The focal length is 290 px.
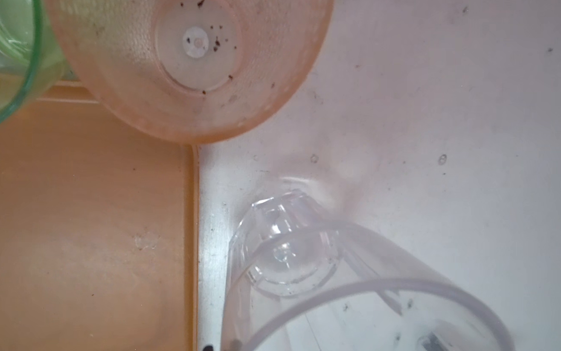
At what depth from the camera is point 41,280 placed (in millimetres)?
143

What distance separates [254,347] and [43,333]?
16.0cm

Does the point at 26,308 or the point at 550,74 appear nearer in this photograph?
the point at 26,308

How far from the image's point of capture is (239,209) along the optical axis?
0.168m

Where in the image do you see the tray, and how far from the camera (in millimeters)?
(4, 253), 135 millimeters

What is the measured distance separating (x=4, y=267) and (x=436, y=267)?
27.2 centimetres

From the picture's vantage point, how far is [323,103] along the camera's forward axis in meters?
0.168

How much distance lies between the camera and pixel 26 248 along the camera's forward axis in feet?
0.451

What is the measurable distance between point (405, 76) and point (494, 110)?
0.058m

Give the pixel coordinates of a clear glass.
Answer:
[358,319]

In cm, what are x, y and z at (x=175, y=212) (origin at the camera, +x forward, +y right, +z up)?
(15.5, -6.1, -2.0)

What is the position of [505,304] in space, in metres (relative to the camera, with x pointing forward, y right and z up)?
(0.232, 0.153, -0.086)

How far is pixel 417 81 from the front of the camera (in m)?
0.179

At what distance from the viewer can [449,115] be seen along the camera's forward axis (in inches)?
7.41

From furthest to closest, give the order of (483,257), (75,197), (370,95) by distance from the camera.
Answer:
1. (483,257)
2. (370,95)
3. (75,197)

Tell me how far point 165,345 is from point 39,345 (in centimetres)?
8.2

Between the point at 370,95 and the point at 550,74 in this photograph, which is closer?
the point at 370,95

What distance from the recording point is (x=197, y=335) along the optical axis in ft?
0.583

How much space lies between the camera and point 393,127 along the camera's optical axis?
0.594 feet
